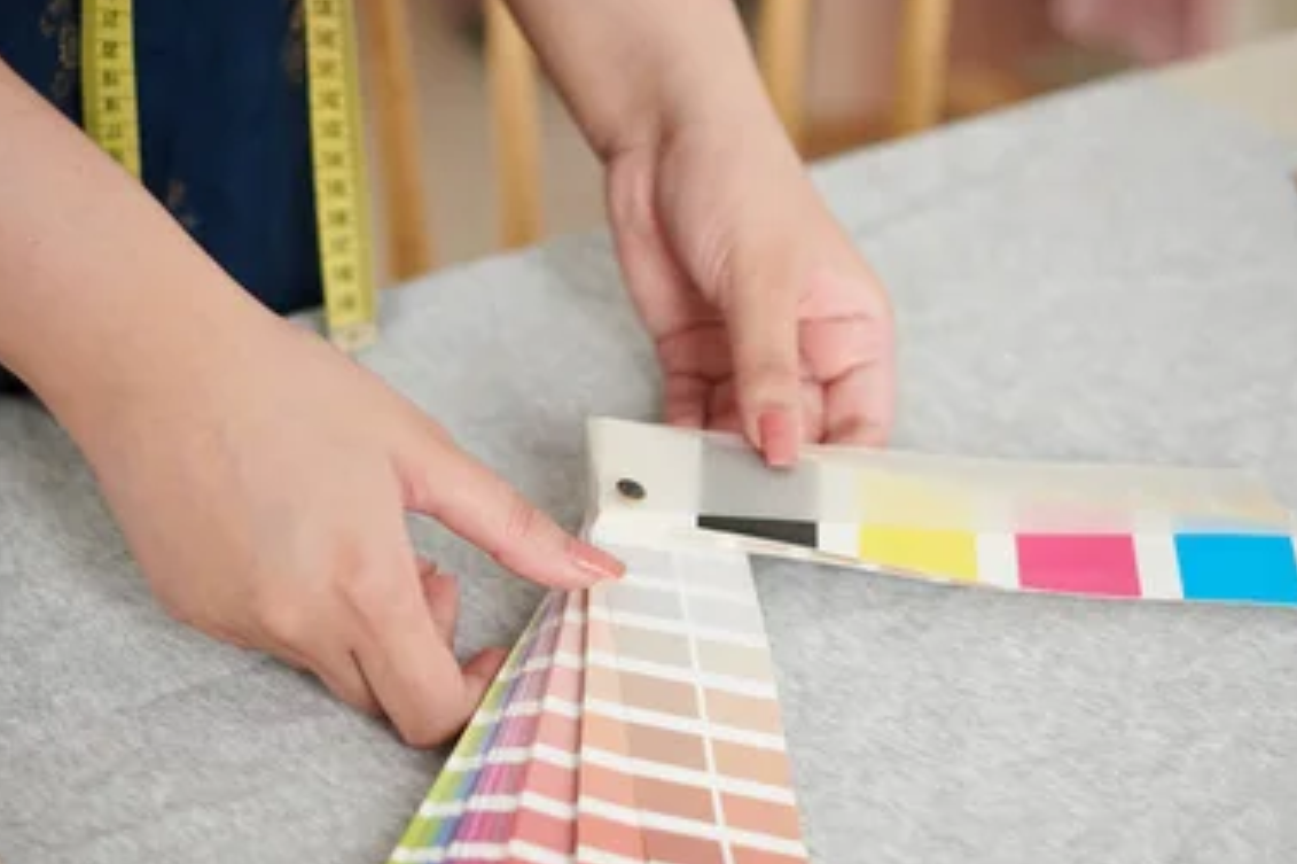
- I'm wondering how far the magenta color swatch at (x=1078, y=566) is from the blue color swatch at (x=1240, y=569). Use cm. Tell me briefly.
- Somewhere around 5.2 cm.
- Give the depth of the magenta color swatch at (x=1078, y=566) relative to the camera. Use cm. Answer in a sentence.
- The magenta color swatch at (x=1078, y=566) sits about 95.4 cm away.
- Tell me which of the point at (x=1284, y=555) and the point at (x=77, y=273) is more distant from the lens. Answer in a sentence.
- The point at (x=1284, y=555) is further.
